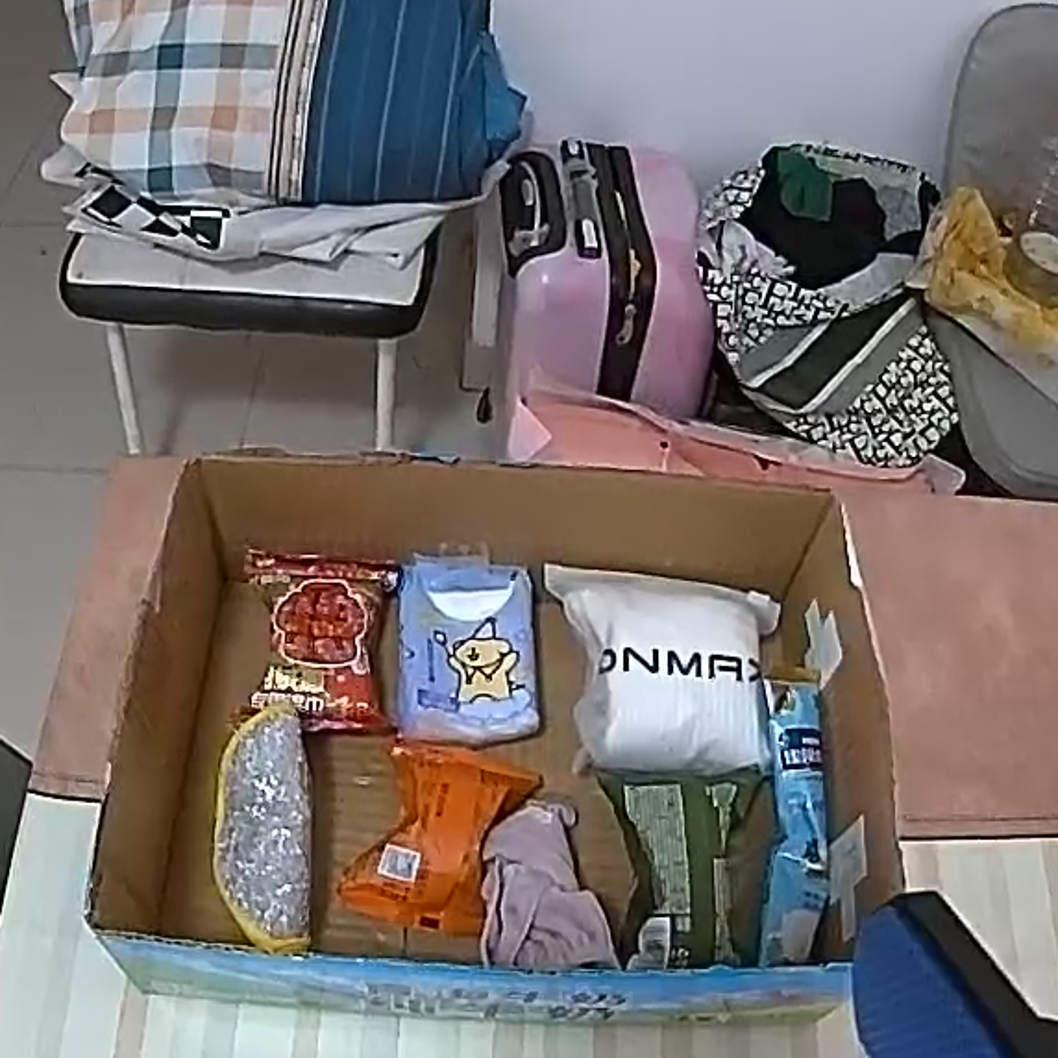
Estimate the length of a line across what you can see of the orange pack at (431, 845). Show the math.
True size ≈ 9.1 cm
Edge pixels: (401, 928), (467, 752)
Size in the image = √((467 - 401)² + (928 - 752)²) = 188 px
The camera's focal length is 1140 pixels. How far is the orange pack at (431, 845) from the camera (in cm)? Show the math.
Distance = focal length · true size / size in the image = 1140 · 9.1 / 188 = 55.2 cm
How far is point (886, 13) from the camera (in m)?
1.117
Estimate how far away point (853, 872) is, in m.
0.473
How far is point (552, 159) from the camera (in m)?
1.260
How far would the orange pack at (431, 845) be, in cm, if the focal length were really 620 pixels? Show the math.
Distance = focal length · true size / size in the image = 620 · 9.1 / 188 = 30.0 cm
